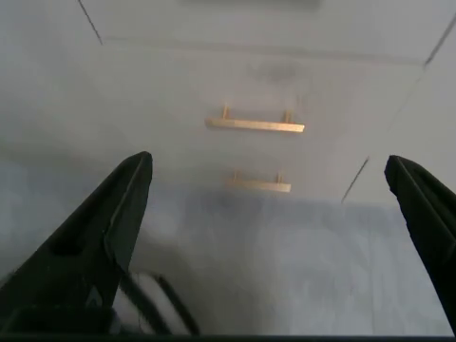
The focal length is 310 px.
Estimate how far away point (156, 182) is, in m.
0.823
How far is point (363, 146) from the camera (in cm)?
54.3
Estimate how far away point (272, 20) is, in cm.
32.5
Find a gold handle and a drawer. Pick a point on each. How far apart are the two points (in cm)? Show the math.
Gold handle: at (225, 123), depth ~ 49.4 cm
Drawer: at (389, 28), depth ~ 31.9 cm
Difference in the image plane ~ 19.6 cm
Depth difference = 49.4 - 31.9 = 17.5 cm
Total distance = sqrt(difference in the image plane**2 + depth difference**2) = sqrt(19.6**2 + 17.5**2) = 26.3 cm
